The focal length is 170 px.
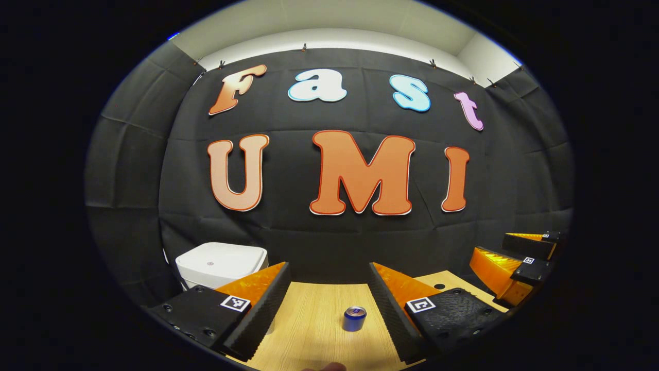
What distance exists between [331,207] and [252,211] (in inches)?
13.20

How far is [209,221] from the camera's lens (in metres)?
0.626

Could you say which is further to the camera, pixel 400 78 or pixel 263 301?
pixel 400 78

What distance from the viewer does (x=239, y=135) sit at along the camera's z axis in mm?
626

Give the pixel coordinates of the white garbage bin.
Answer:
[221,264]

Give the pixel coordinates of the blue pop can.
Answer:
(354, 318)

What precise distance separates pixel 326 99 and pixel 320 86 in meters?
0.096

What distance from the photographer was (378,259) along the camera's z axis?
2.068ft

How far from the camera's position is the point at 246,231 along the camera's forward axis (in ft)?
2.096

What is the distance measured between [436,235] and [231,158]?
3.290 ft

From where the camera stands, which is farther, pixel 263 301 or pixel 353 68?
pixel 353 68

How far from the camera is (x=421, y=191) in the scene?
1.939 feet

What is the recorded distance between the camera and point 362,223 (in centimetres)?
61.7

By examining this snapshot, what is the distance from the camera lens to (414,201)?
0.596 m

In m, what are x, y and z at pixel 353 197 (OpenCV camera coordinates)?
(0.090, 0.038, 0.603)

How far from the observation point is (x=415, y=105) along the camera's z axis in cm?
58.1

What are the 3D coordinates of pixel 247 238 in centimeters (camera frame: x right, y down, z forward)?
(-36.3, 25.3, 64.2)

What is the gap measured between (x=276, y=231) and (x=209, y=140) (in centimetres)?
59.8
